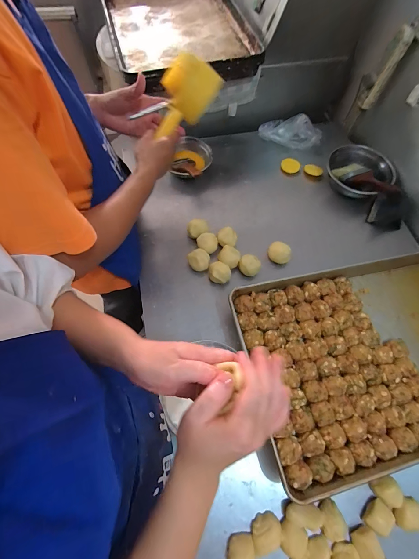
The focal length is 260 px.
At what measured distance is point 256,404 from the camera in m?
0.26

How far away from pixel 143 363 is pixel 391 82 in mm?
1067

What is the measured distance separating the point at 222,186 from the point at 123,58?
1.494 feet

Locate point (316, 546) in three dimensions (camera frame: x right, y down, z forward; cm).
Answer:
(18.3, 45.8, 45.4)

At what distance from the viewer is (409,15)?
2.397 ft

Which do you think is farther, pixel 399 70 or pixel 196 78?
pixel 399 70

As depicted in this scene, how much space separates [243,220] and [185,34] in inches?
24.93

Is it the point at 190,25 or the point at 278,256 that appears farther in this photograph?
the point at 190,25

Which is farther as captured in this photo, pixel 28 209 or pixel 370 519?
pixel 370 519

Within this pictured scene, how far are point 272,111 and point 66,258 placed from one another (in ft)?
3.16

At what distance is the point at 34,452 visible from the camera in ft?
0.54

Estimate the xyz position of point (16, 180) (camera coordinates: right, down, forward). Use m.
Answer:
(-0.186, -0.095, 0.254)

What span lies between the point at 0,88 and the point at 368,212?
0.89m

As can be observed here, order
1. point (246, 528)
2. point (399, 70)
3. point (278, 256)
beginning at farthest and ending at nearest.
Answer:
1. point (399, 70)
2. point (278, 256)
3. point (246, 528)

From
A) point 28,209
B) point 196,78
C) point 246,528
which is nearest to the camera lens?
point 28,209

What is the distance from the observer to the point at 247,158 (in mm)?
881

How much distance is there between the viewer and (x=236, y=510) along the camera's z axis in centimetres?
48.8

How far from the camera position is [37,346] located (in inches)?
8.35

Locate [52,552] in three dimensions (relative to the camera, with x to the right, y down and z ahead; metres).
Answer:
(-0.092, 0.161, 0.155)

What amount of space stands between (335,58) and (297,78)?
15.4cm

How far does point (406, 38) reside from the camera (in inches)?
26.93

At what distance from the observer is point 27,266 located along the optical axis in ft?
1.08

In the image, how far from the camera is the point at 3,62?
0.24 m
